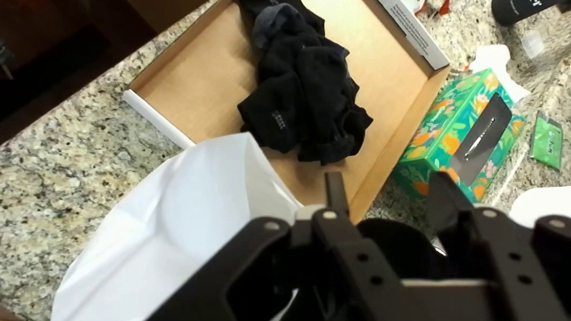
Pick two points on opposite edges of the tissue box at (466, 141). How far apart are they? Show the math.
Physical size ≈ 14.0 cm
Opposite edges: (424, 117), (502, 162)
Apparent size = √((502 − 424)² + (162 − 117)²) = 90 px
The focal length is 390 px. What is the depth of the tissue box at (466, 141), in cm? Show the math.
Distance = focal length × physical size / apparent size = 390 × 14.0 / 90 = 60.7 cm
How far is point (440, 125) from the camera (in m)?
0.594
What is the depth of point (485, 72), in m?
0.636
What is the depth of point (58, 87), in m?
1.098
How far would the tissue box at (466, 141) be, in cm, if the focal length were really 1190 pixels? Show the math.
Distance = focal length × physical size / apparent size = 1190 × 14.0 / 90 = 185.1 cm
